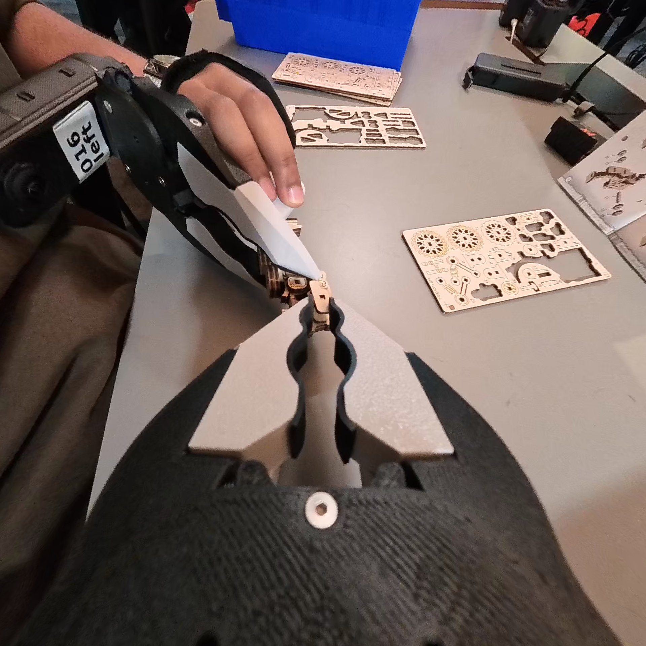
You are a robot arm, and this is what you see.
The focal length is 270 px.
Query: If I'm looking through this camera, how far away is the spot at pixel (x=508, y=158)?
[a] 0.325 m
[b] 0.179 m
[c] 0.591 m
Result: a
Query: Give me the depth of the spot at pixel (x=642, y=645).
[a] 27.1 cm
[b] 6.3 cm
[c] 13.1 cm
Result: c
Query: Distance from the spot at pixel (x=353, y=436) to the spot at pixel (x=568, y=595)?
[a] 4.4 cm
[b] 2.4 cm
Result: a
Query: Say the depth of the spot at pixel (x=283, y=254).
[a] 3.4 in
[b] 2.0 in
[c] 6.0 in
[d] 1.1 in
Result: c
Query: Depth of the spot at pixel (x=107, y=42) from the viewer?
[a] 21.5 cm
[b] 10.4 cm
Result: a
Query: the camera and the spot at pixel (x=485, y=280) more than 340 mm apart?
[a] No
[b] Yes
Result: a
